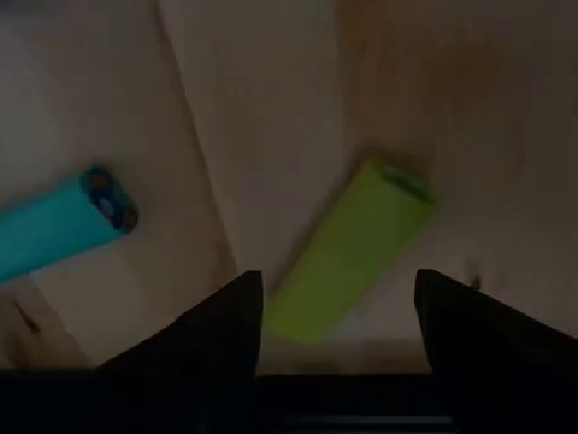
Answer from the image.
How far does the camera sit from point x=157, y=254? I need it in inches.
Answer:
I'd say 5.9 in.
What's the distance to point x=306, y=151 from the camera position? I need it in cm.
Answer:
Close to 12.2 cm.
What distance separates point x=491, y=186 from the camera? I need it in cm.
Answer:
12.2 cm from the camera.
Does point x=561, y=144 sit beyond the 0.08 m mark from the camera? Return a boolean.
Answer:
True
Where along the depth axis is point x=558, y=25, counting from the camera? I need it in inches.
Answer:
Point x=558, y=25 sits about 3.8 in away.
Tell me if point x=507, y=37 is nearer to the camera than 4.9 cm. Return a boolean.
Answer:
False
